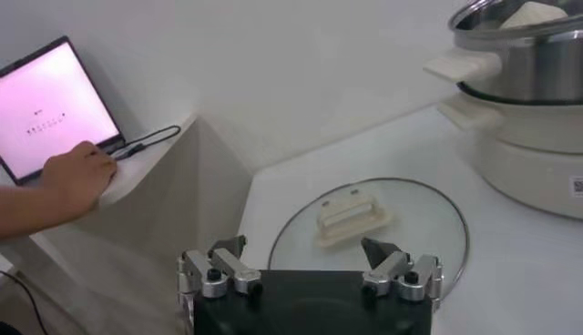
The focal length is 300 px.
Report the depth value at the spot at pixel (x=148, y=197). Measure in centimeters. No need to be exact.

81 cm

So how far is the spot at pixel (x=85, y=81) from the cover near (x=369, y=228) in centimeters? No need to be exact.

66 cm

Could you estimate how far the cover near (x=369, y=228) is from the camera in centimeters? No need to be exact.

40 cm

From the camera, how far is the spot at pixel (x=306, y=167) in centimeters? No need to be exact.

68 cm

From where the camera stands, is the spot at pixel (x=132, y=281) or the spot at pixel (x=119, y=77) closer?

The spot at pixel (x=119, y=77)

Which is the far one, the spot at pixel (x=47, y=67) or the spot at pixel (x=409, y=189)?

The spot at pixel (x=47, y=67)

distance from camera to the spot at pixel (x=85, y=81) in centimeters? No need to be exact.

64 cm

